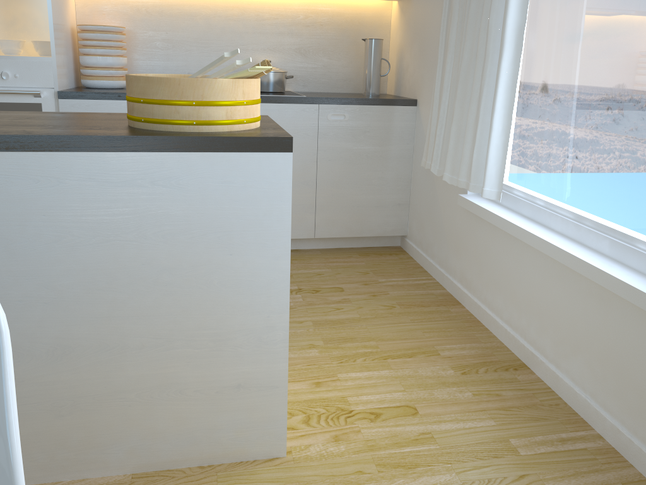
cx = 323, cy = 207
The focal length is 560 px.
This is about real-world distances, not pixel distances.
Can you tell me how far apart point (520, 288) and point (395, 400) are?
2.37ft

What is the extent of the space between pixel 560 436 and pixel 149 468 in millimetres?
1272

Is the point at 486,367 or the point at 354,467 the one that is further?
the point at 486,367

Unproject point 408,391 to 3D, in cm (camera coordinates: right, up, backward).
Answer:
(31, -66, -202)

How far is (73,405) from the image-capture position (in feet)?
4.87

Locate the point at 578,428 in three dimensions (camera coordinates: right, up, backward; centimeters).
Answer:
(84, -73, -184)

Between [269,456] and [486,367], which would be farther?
[486,367]

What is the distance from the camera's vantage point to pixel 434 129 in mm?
2912

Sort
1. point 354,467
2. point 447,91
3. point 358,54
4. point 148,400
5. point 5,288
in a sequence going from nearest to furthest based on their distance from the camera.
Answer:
point 5,288 < point 148,400 < point 354,467 < point 447,91 < point 358,54

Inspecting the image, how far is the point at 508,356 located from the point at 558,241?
1.87 ft

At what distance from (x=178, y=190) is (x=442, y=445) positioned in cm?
112

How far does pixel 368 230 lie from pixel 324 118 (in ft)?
2.48

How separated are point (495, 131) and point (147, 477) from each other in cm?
176

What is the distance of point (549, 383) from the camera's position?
2.08 metres

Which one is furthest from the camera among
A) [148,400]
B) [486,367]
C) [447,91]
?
[447,91]

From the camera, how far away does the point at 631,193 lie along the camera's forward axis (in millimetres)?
1799

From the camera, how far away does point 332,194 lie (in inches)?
133

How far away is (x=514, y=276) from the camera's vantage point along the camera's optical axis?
2318 millimetres

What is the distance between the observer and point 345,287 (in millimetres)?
2938

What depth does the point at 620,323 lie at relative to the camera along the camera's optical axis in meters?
1.73

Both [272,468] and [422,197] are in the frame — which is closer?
[272,468]

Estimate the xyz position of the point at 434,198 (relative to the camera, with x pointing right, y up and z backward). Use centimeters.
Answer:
(62, 5, -311)

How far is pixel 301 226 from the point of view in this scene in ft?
11.1
